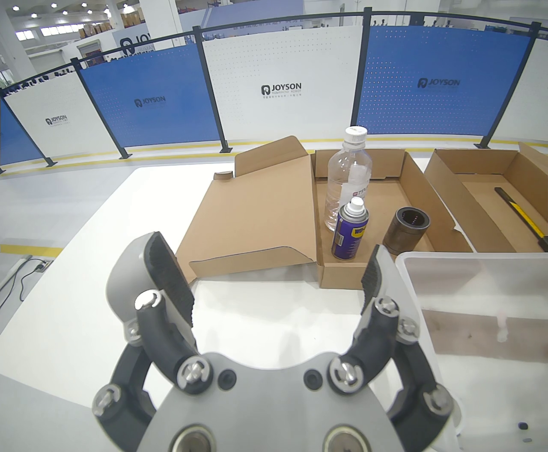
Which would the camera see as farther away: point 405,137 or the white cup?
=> not in frame
